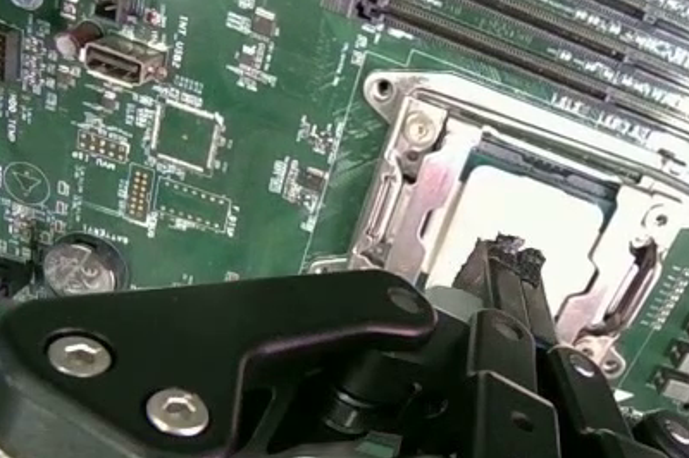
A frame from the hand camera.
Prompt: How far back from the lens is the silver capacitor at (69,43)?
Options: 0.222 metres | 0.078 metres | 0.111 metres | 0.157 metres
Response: 0.157 metres

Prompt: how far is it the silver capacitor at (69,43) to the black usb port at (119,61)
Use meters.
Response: 0.012 metres

